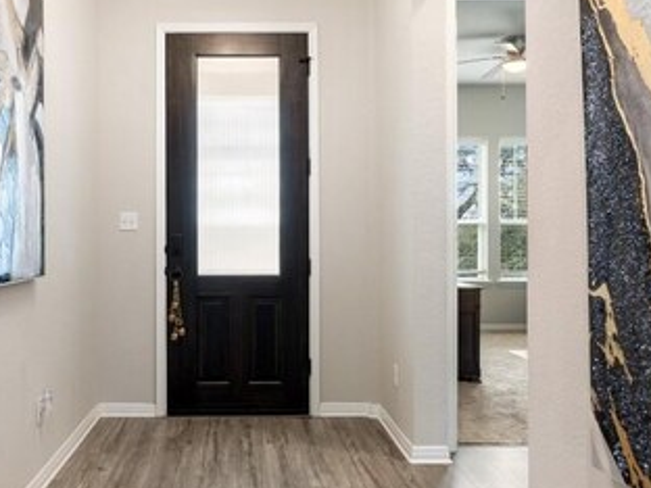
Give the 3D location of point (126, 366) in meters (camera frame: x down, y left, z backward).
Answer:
(0.75, 1.23, -3.86)

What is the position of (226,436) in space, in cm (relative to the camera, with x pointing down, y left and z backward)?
(106, 55, -351)

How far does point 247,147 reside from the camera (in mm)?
3957

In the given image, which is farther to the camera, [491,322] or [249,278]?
[491,322]

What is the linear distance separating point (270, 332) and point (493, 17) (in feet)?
11.3

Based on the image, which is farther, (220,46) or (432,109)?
(220,46)

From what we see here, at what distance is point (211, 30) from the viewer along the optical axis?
3.92 m

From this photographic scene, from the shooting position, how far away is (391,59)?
3.64m

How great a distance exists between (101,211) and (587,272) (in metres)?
2.97

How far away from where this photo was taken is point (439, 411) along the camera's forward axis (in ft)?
10.7

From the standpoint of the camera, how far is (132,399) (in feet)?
12.7

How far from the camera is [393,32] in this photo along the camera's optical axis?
3.59 metres

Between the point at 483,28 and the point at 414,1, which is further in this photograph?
the point at 483,28

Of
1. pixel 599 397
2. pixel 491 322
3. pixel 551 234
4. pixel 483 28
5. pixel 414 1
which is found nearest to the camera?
pixel 599 397

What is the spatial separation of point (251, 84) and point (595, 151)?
108 inches

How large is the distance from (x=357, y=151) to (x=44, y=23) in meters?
1.96

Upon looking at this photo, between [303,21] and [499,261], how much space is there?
5270 mm

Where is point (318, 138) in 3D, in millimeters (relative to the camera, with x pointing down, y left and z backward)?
(-642, 60, -3991)

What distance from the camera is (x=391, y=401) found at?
12.2ft

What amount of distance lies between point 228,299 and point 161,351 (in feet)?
1.70

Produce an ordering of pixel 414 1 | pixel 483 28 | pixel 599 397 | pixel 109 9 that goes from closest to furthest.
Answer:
1. pixel 599 397
2. pixel 414 1
3. pixel 109 9
4. pixel 483 28

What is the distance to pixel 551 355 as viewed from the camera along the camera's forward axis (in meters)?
1.83

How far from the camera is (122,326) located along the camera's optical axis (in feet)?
12.7
